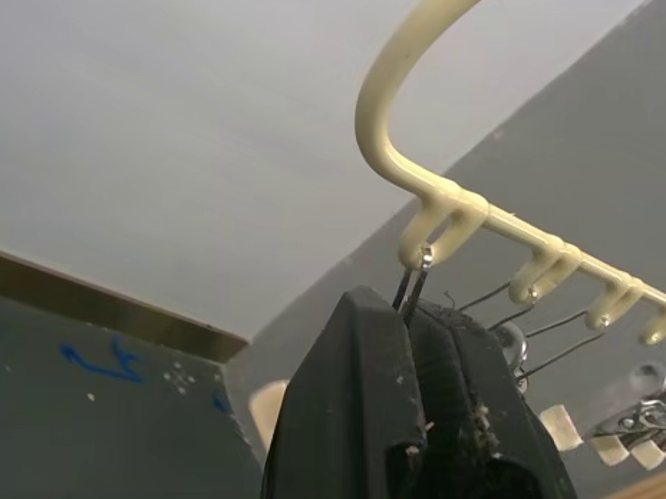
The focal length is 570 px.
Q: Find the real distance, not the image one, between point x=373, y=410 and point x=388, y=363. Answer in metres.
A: 0.008 metres
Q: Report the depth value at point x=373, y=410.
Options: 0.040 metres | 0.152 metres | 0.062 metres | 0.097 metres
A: 0.062 metres
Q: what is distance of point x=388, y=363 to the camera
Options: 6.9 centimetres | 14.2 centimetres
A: 6.9 centimetres
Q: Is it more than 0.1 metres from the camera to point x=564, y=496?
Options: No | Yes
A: No
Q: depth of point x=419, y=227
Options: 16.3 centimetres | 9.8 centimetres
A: 9.8 centimetres
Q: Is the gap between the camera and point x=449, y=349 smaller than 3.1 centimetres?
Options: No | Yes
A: No
